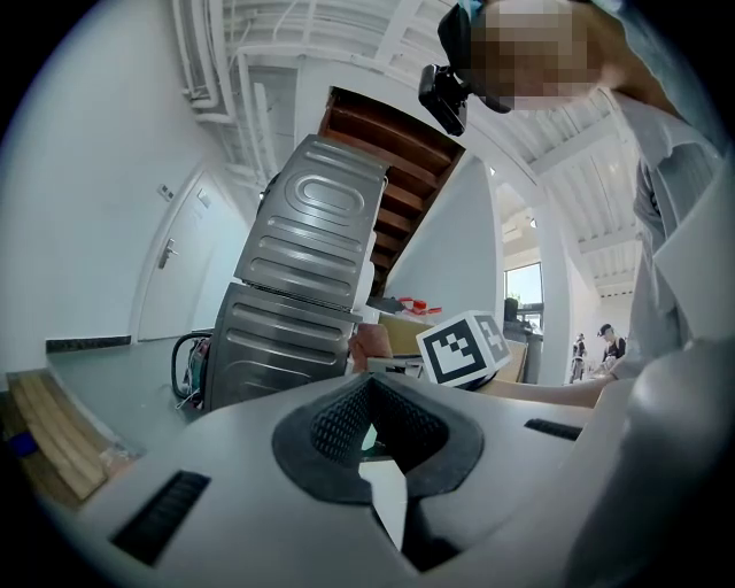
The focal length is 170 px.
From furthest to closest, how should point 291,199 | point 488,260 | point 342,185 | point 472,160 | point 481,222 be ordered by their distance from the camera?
point 472,160
point 481,222
point 488,260
point 342,185
point 291,199

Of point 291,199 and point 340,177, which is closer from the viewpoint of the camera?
point 291,199

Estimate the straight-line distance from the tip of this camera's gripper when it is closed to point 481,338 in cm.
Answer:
10.5

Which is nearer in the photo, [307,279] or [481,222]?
[307,279]

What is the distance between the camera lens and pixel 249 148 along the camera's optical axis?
136.6 centimetres

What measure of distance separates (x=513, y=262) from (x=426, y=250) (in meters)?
3.191

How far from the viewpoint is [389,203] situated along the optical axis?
169.9 centimetres

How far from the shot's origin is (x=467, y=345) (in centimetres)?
15.0

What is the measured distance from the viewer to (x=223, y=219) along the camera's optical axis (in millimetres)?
2030

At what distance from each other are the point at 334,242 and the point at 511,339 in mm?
1381

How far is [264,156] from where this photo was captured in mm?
1508

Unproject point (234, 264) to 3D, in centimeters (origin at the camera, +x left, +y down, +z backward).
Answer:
(249.8, -45.9, -276.3)

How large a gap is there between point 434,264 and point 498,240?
2.191ft

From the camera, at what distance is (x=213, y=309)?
7.671ft

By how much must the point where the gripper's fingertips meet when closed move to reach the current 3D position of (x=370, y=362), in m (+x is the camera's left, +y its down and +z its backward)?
(0.005, 0.060, -0.147)

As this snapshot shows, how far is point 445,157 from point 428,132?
277mm

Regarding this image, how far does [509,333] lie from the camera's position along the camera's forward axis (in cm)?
104.2

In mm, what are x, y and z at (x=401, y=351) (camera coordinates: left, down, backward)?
(-135, 258, -681)

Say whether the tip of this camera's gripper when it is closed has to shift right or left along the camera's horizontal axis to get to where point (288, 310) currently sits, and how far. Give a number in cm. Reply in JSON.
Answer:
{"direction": "left", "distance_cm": 29.8}

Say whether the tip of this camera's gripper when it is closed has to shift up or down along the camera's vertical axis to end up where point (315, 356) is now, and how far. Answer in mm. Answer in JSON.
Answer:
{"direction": "down", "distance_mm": 198}

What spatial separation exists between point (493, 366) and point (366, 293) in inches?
25.27

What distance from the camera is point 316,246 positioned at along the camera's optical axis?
0.660 meters

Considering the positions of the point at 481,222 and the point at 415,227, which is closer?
the point at 481,222

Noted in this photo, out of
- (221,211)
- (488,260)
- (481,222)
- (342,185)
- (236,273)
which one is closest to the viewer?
(236,273)

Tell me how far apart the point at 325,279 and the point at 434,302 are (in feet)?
3.646

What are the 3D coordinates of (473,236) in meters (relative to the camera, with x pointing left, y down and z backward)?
(-0.809, -0.410, -1.186)

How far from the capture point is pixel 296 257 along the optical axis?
630mm
